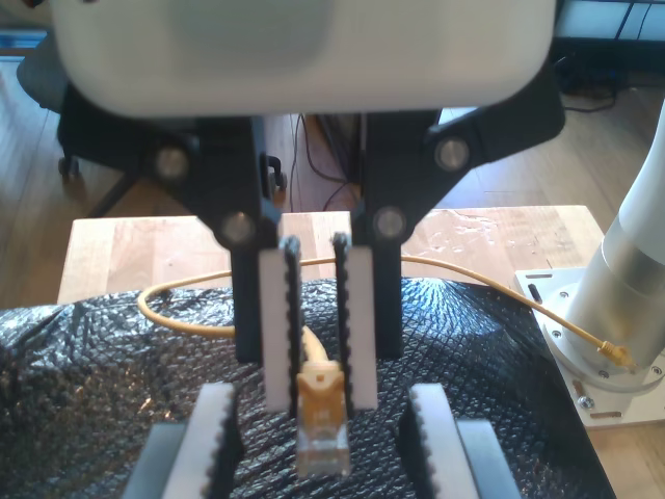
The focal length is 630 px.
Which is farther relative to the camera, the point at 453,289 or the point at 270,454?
the point at 453,289

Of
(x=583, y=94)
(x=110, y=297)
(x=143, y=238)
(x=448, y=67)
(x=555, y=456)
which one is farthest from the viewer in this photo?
(x=583, y=94)

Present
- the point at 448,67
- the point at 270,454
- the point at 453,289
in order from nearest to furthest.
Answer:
the point at 448,67 < the point at 270,454 < the point at 453,289

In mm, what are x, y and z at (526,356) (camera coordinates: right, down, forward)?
(155, 82, 513)

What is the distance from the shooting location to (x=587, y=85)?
2.533m

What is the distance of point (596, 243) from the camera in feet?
2.371

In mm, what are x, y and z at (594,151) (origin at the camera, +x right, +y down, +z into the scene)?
(919, -362, 2247)

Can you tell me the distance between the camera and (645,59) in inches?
103.77

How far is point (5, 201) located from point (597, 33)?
2.204 meters

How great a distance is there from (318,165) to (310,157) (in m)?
0.046

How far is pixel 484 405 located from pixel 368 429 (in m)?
0.091

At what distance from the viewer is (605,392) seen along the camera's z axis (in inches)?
22.55

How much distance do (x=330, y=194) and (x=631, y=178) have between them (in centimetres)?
105.8

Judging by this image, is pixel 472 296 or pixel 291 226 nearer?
pixel 472 296

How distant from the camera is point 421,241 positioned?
69.5 centimetres

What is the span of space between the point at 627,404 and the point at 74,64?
22.91 inches

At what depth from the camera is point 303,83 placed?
3.64 inches

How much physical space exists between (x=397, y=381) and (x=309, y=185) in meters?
1.452

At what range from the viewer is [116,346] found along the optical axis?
1.570 ft

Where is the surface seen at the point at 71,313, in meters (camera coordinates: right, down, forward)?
(-0.208, 0.047, 0.505)

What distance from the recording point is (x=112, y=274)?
2.094ft

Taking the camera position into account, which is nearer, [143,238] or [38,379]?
[38,379]

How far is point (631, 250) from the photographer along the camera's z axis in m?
0.503
